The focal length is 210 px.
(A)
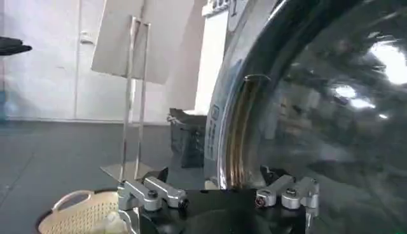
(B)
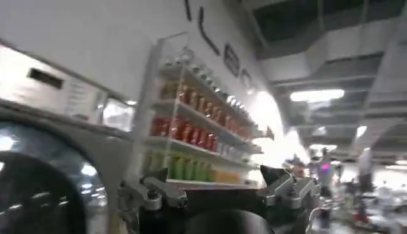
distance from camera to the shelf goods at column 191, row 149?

Around 203.1 cm.

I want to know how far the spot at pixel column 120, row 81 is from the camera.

168.4 cm or so.

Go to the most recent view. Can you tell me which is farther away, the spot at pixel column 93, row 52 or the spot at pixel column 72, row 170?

The spot at pixel column 93, row 52 is the farther one.

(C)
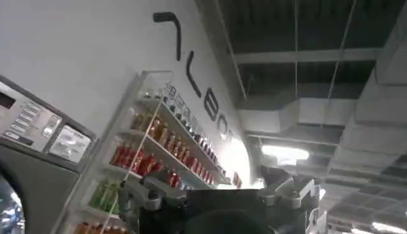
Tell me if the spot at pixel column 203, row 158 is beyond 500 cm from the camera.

no

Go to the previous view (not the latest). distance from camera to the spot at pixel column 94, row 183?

Approximately 59.9 cm.

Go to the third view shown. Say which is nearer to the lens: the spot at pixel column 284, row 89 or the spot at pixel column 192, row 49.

The spot at pixel column 192, row 49 is closer.

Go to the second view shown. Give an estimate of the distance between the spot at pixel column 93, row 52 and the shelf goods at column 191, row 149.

Roughly 114.4 cm.

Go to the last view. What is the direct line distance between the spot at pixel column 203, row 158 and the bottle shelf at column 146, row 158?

About 113.3 cm apart.

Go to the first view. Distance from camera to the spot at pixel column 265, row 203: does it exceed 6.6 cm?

yes

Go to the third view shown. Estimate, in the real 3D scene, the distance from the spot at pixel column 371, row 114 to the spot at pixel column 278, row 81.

Around 194.1 cm, point to point.

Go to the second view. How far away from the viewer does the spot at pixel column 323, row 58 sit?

Approximately 495.1 cm.

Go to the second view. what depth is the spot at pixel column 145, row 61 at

Its depth is about 191.5 cm.

